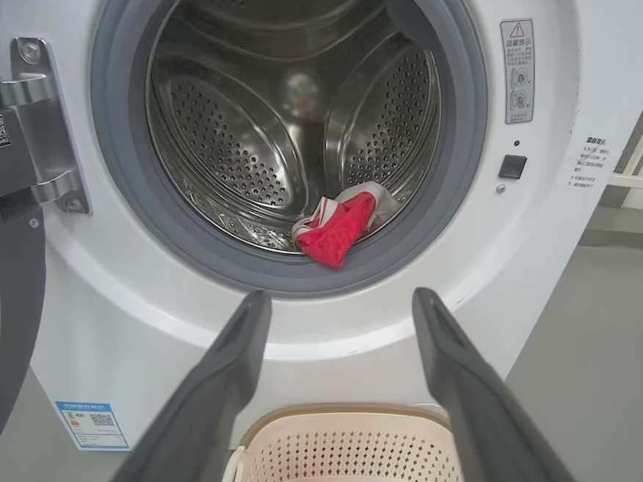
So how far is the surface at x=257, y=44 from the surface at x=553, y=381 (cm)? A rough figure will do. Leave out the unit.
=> 87
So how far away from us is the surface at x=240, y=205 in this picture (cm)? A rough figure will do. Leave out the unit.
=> 75
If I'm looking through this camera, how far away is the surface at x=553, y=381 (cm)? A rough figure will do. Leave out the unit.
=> 71
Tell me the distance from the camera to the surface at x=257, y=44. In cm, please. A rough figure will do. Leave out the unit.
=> 60
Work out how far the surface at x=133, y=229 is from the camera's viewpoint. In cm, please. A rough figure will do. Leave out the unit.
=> 36
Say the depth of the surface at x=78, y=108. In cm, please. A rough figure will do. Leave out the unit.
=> 31
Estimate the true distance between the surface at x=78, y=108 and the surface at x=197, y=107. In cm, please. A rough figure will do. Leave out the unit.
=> 38
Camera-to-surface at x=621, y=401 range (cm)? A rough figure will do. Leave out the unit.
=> 67
